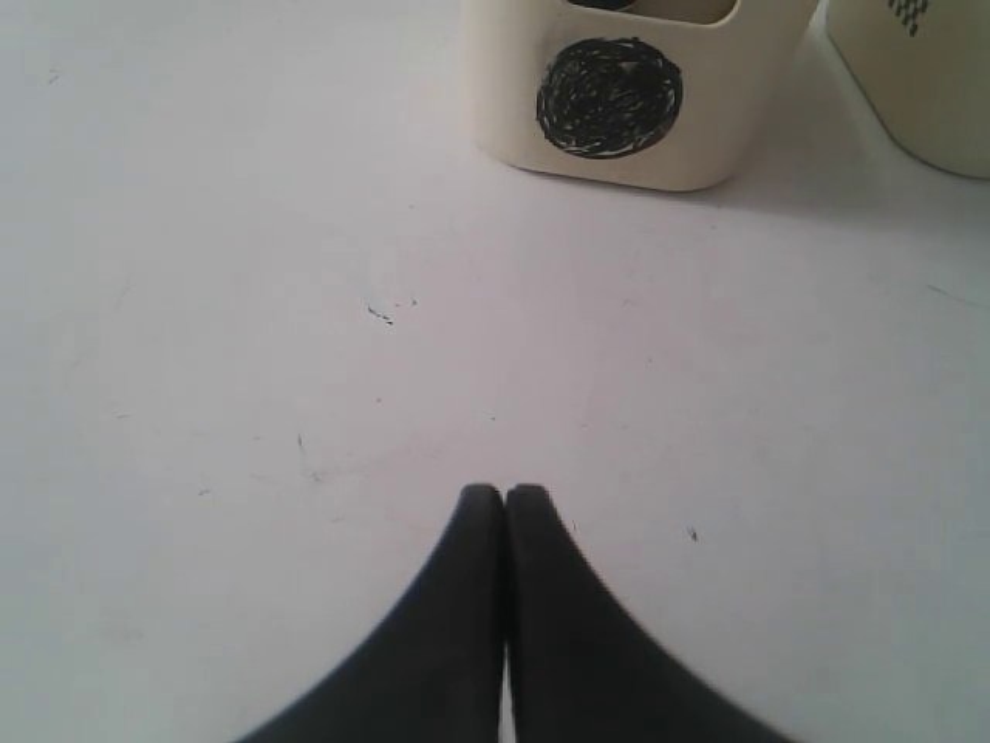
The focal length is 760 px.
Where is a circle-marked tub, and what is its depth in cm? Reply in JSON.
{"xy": [511, 110], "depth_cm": 28.9}
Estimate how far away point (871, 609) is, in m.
0.208
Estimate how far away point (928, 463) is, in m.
0.239
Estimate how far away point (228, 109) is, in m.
0.340
